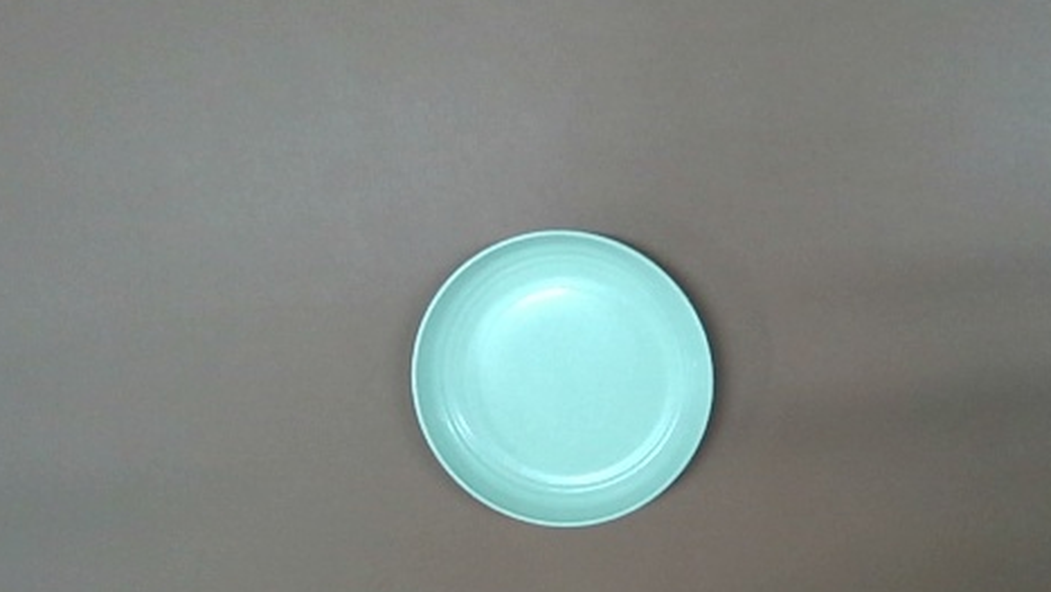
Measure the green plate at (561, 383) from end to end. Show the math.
Real size ≈ 20.0 cm
Endpoints: (456, 272), (670, 485)
Size in the image = √((670 − 456)² + (485 − 272)²) = 302 px
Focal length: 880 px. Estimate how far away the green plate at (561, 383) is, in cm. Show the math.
Depth = focal length × real size ÷ size in the image = 880 × 20.0 ÷ 302 = 58.3 cm
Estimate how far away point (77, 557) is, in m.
0.639
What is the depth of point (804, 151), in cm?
56.9
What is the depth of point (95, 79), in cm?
57.4
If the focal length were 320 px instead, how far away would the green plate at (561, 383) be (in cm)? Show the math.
Depth = focal length × real size ÷ size in the image = 320 × 20.0 ÷ 302 = 21.2 cm
